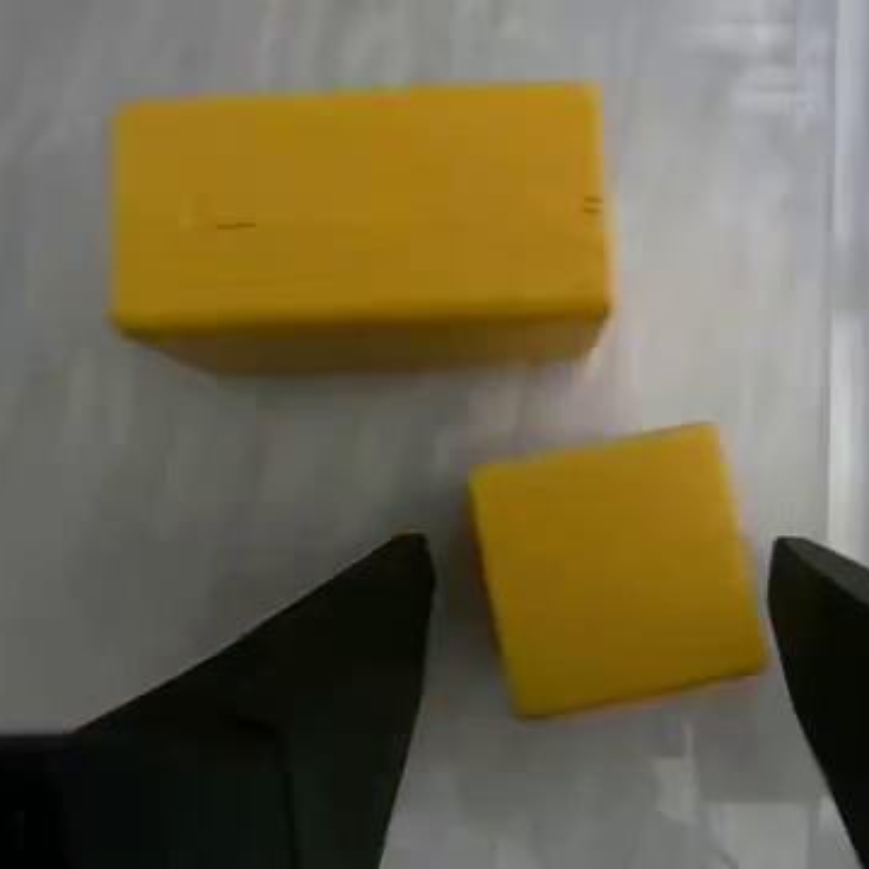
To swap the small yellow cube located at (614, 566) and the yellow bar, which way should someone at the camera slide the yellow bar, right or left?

Right

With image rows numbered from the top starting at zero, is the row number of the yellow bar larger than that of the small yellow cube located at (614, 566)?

No

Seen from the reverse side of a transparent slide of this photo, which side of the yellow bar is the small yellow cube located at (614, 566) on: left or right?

Left

